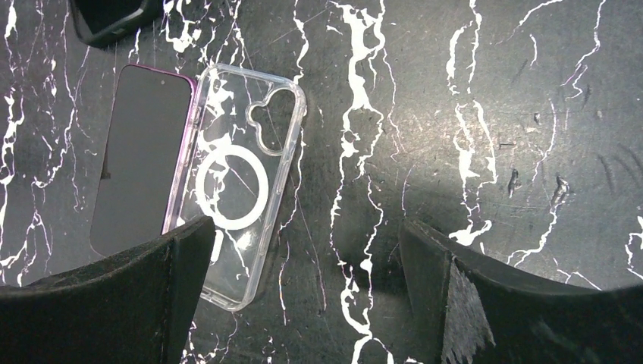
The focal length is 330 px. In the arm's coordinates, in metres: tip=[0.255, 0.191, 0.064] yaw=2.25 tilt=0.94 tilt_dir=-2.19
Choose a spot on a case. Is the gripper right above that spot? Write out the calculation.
Case: at (230, 180)
Going straight down, the gripper lands at: (337, 216)
Gap right in the picture ≈ -0.073 m
Gap up in the picture ≈ 0.023 m
Picture right, in the arm's axes = (cos(yaw), sin(yaw)) = (cos(2.25), sin(2.25)) = (-0.628, 0.778)
Picture up, in the arm's axes = (-sin(yaw), cos(yaw)) = (-0.778, -0.628)
Move = gap right × picture right + gap up × picture up = -0.073 × (-0.628, 0.778) + 0.023 × (-0.778, -0.628) = (0.028, -0.071) m
Goal = tip + move = (0.255, 0.191) + (0.028, -0.071) = (0.283, 0.120) m
Distance to move = √(0.028² + (-0.071)²) = 0.076 m
Lined up (within 0.02 m)? 0.076 ≥ 0.02, so no
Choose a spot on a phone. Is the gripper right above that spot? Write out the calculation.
Phone: at (108, 19)
Going straight down, the gripper lands at: (337, 216)
Gap right in the picture ≈ -0.170 m
Gap up in the picture ≈ 0.143 m
Picture right, in the arm's axes = (cos(yaw), sin(yaw)) = (cos(2.25), sin(2.25)) = (-0.628, 0.778)
Picture up, in the arm's axes = (-sin(yaw), cos(yaw)) = (-0.778, -0.628)
Move = gap right × picture right + gap up × picture up = -0.170 × (-0.628, 0.778) + 0.143 × (-0.778, -0.628) = (-0.004, -0.222) m
Goal = tip + move = (0.255, 0.191) + (-0.004, -0.222) = (0.251, -0.031) m
Distance to move = √((-0.004)² + (-0.222)²) = 0.222 m
Lined up (within 0.02 m)? 0.222 ≥ 0.02, so no
